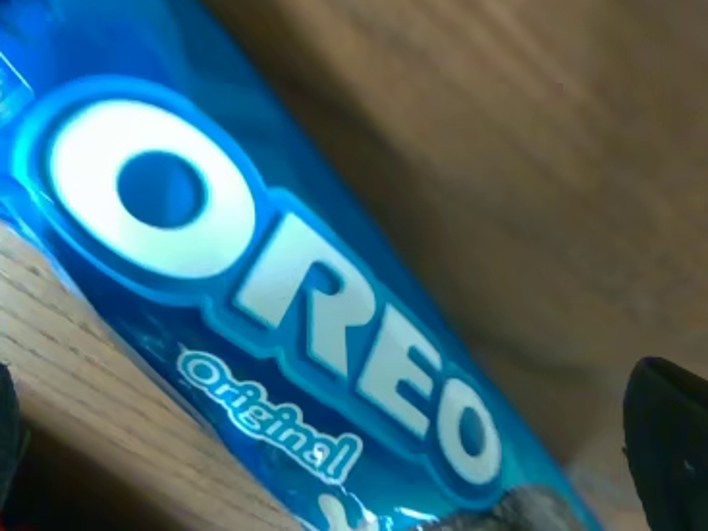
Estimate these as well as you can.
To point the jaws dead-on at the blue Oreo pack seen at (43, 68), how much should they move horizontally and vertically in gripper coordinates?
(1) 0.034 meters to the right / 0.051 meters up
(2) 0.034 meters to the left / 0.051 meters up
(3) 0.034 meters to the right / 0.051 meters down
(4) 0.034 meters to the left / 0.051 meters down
(2) 0.034 meters to the left / 0.051 meters up

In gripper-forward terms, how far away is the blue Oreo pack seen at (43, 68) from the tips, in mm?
6 millimeters

